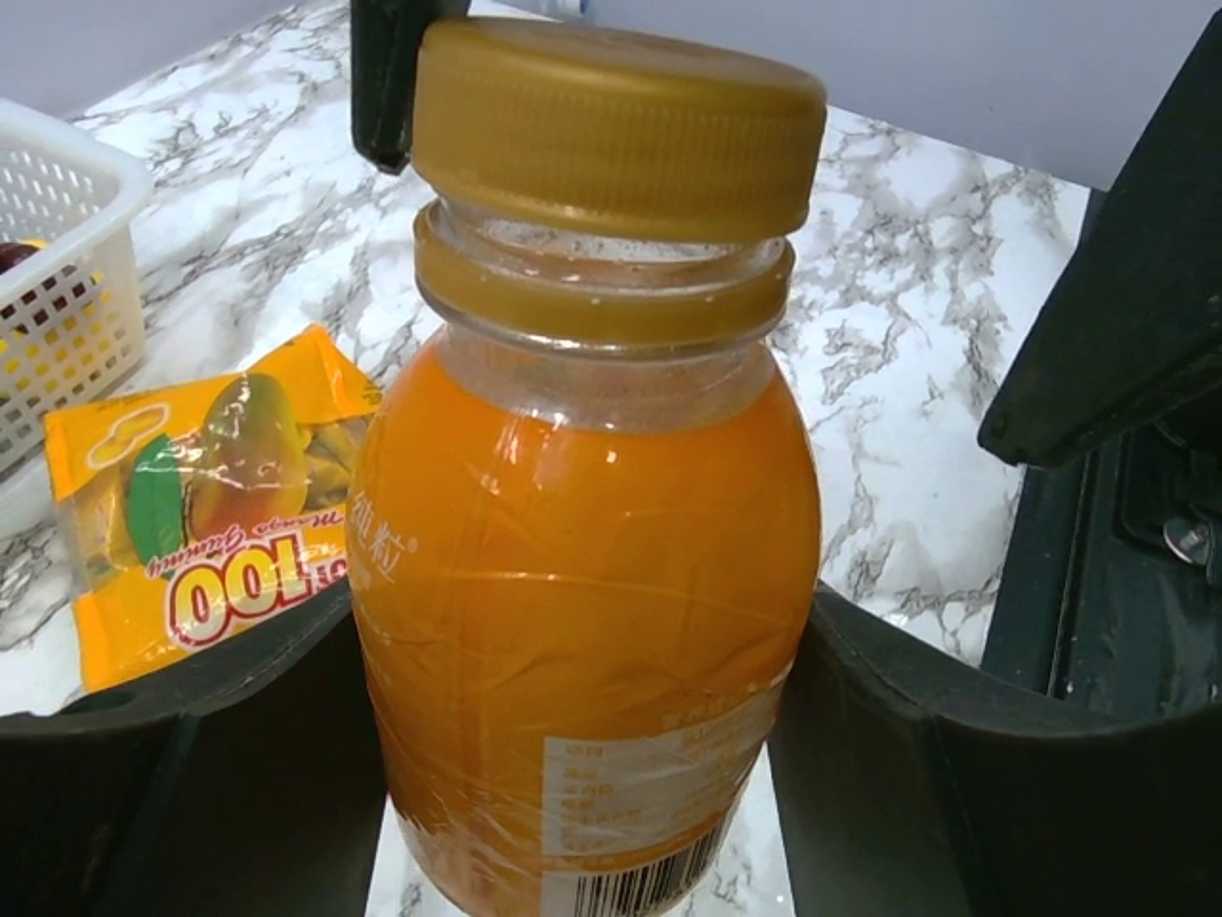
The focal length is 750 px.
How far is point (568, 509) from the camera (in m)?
0.074
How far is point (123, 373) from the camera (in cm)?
39.9
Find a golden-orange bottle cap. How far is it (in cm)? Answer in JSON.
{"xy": [600, 132], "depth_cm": 5.8}
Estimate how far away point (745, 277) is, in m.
0.071
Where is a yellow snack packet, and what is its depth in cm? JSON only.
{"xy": [201, 491], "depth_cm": 28.0}
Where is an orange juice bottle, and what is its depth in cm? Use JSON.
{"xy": [583, 505], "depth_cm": 7.4}
